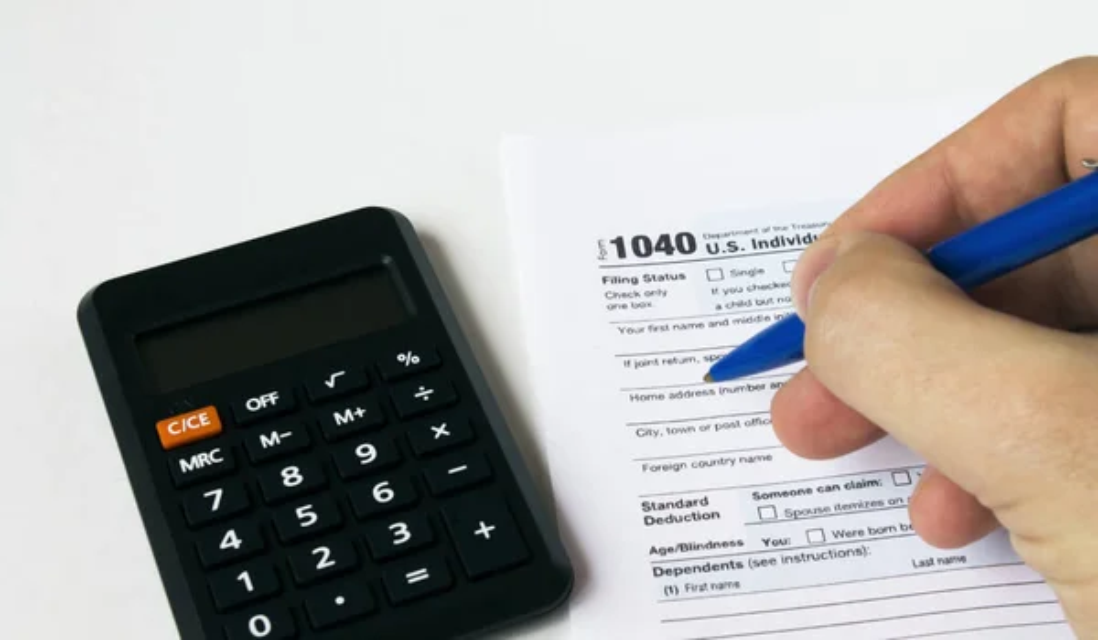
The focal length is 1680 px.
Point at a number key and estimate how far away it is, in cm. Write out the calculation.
Pixel: (244, 584)
Edge pixels: (213, 593), (275, 575)
Size in pixels = √((275 − 213)² + (593 − 575)²) = 65 px
True size ≈ 1.1 cm
Depth = focal length × true size ÷ size in pixels = 1680 × 1.1 ÷ 65 = 28.4 cm
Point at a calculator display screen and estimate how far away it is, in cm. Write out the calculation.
Pixel: (271, 330)
Edge pixels: (145, 364), (399, 293)
Size in pixels = √((399 − 145)² + (364 − 293)²) = 264 px
True size ≈ 5.3 cm
Depth = focal length × true size ÷ size in pixels = 1680 × 5.3 ÷ 264 = 33.7 cm
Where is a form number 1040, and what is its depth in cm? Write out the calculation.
Pixel: (648, 245)
Edge pixels: (599, 249), (696, 244)
Size in pixels = √((696 − 599)² + (249 − 244)²) = 97 px
True size ≈ 2.1 cm
Depth = focal length × true size ÷ size in pixels = 1680 × 2.1 ÷ 97 = 36.4 cm
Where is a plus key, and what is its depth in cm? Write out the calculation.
Pixel: (484, 534)
Edge pixels: (460, 500), (507, 567)
Size in pixels = √((507 − 460)² + (567 − 500)²) = 82 px
True size ≈ 1.5 cm
Depth = focal length × true size ÷ size in pixels = 1680 × 1.5 ÷ 82 = 30.7 cm
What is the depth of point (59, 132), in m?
0.384
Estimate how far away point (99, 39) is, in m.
0.404
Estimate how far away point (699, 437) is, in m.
0.327
